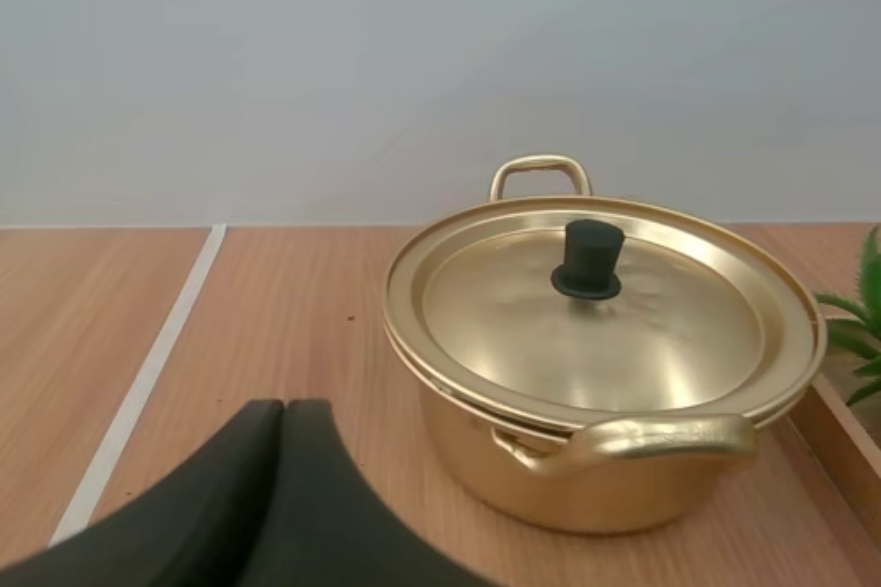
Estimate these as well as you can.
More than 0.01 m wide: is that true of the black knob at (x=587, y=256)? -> Yes
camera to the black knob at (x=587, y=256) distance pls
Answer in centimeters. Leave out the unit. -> 26.2
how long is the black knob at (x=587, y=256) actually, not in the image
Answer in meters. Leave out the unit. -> 0.031
